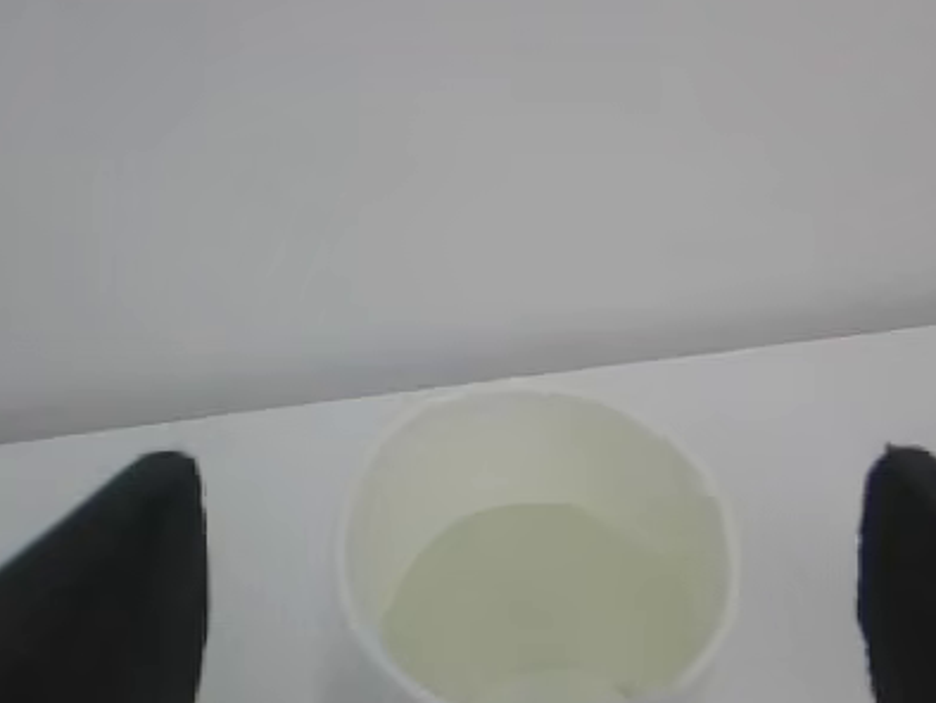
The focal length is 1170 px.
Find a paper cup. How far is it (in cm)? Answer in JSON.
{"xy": [540, 559], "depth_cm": 27.9}
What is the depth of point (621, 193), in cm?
42.8
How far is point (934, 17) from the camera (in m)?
0.402
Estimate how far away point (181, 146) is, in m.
0.389
